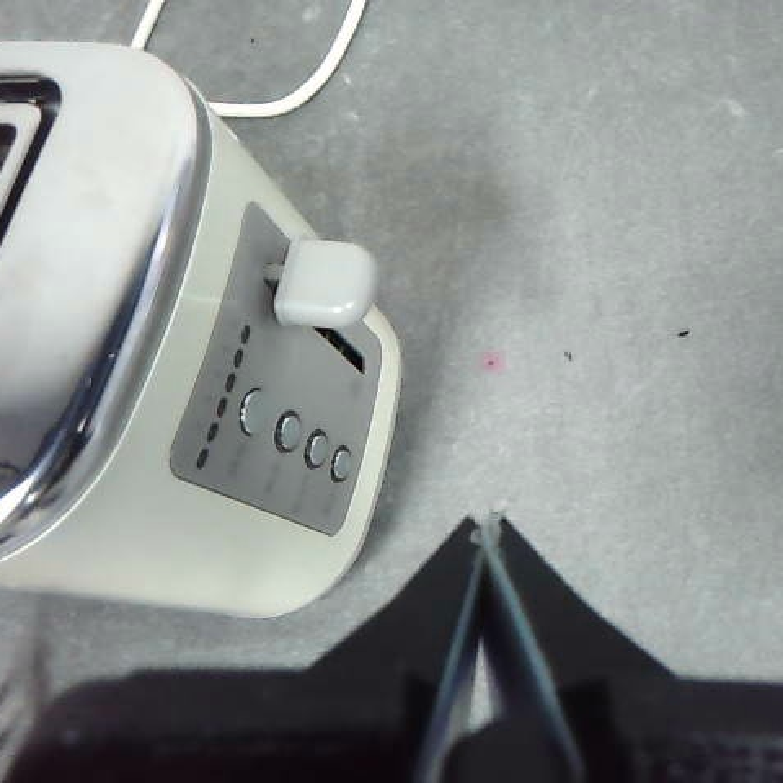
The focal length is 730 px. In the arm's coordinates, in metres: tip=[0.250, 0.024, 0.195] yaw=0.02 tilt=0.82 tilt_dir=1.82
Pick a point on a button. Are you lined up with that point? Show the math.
Button: at (317, 449)
Going straight down, the gripper lands at: (601, 635)
Offset right in the picture ≈ -0.089 m
Offset up in the picture ≈ 0.056 m
Picture right, in the arm's axes = (cos(yaw), sin(yaw)) = (cos(0.02), sin(0.02)) = (1.000, 0.020)
Picture up, in the arm's axes = (-sin(yaw), cos(yaw)) = (-0.020, 1.000)
Move = offset right × picture right + offset up × picture up = -0.089 × (1.000, 0.020) + 0.056 × (-0.020, 1.000) = (-0.090, 0.054) m
New position = tip + move = (0.250, 0.024) + (-0.090, 0.054) = (0.160, 0.078) m
Distance to move = √((-0.090)² + 0.054²) = 0.105 m
Lined up (within 0.02 m)? 0.105 ≥ 0.02, so no
